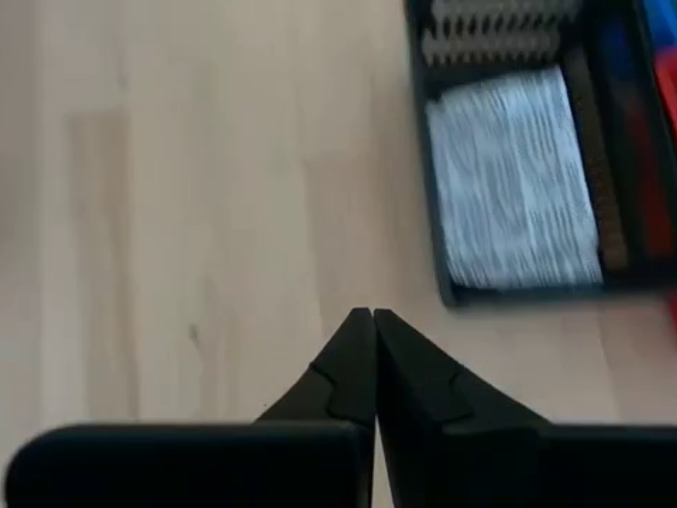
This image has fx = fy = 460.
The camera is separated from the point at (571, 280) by 23.0 centimeters.
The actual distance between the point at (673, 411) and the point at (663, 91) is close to 15.5 centimeters.
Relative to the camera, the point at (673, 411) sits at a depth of 22.9 centimeters.
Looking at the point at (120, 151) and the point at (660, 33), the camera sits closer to the point at (660, 33).
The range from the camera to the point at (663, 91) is 20.0 centimeters.
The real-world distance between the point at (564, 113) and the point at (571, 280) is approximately 8.5 centimeters.
